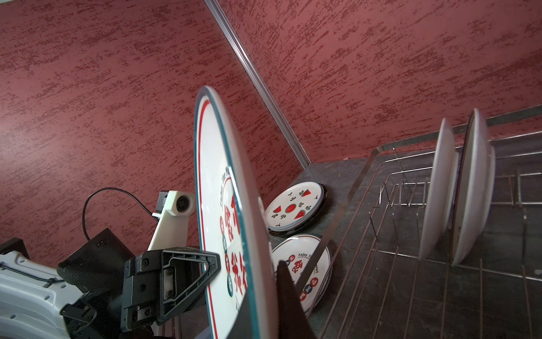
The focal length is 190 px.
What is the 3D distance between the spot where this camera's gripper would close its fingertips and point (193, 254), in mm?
153

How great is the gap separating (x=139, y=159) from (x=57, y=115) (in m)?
0.235

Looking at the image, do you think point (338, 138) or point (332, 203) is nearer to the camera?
point (332, 203)

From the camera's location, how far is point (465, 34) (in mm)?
358

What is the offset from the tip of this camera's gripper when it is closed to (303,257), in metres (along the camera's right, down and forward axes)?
(0.082, 0.148, 0.343)

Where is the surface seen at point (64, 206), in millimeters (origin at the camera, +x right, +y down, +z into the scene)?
(-591, 113, 553)

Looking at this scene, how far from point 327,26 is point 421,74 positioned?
0.869 feet

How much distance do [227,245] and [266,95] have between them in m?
0.787

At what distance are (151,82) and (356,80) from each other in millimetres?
686

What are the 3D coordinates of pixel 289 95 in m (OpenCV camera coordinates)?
(0.090, -0.272, 0.793)

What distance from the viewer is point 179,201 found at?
263 millimetres

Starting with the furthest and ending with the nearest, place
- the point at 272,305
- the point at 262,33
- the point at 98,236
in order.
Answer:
1. the point at 262,33
2. the point at 98,236
3. the point at 272,305

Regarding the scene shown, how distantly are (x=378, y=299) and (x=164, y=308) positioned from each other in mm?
291

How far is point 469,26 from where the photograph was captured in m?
0.349

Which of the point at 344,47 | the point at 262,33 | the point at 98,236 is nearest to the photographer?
the point at 98,236

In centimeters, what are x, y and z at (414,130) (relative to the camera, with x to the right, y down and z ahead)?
(40.4, -8.8, 52.2)

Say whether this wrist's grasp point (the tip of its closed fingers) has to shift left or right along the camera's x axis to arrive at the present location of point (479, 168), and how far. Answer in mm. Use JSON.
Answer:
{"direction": "right", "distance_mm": 199}

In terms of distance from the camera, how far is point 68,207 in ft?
1.825

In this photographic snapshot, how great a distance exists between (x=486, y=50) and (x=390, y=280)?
427mm

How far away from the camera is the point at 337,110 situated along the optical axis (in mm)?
664

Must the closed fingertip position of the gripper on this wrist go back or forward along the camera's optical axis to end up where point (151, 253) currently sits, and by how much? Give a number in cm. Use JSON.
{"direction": "forward", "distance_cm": 12.1}

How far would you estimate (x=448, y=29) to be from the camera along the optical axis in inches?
14.56

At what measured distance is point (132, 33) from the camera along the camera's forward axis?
66.2 centimetres

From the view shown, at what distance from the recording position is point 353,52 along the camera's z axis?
51.7 centimetres

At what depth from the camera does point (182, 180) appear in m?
0.703

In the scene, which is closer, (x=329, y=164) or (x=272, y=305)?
(x=272, y=305)
